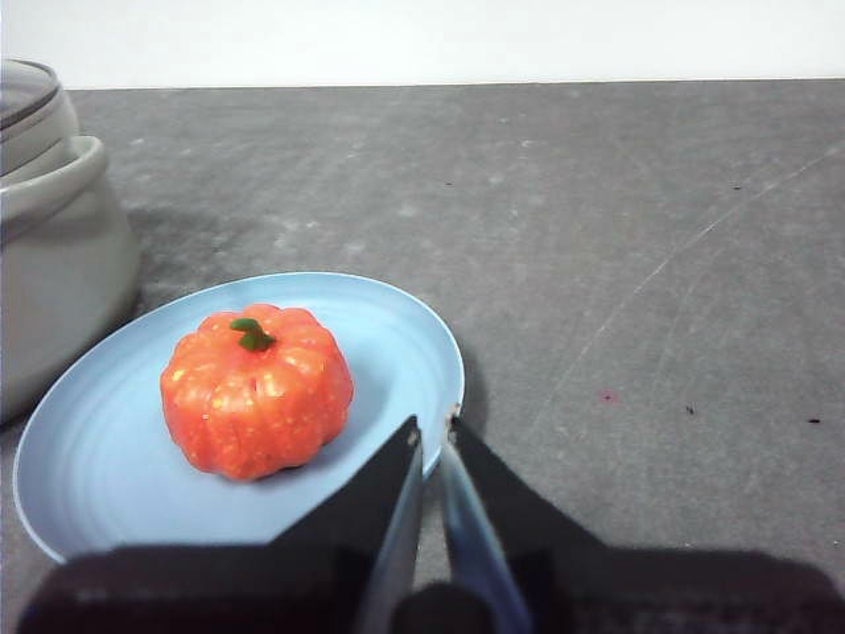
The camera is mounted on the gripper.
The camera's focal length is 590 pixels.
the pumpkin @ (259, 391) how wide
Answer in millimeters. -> 77 mm
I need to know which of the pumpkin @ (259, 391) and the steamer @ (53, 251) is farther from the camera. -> the steamer
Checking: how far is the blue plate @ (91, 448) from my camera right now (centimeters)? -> 28.1 cm
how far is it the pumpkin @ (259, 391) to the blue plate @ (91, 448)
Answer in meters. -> 0.107 m
